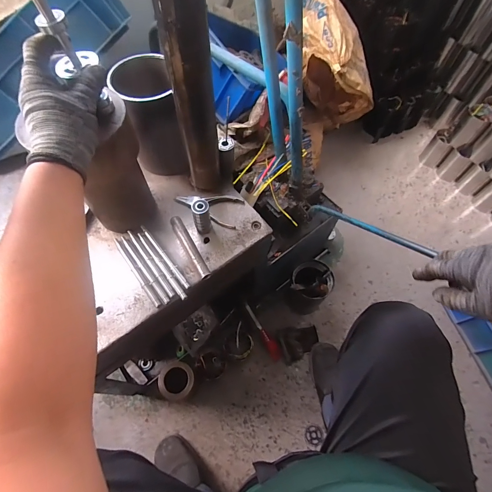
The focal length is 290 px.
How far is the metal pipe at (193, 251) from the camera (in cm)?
55.4
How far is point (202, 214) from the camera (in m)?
0.538
